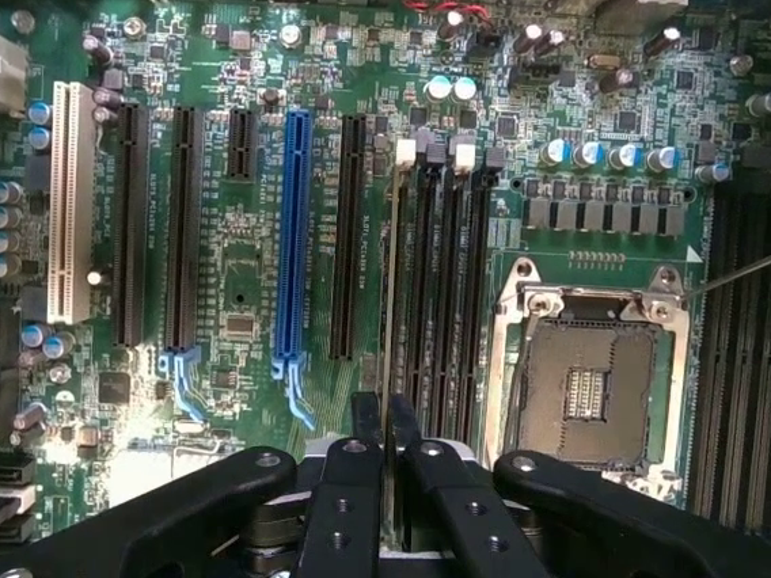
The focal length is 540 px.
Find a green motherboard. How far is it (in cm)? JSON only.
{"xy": [595, 224], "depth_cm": 19.5}
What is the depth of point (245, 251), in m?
0.201
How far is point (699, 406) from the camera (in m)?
0.207
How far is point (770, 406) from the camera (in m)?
0.204
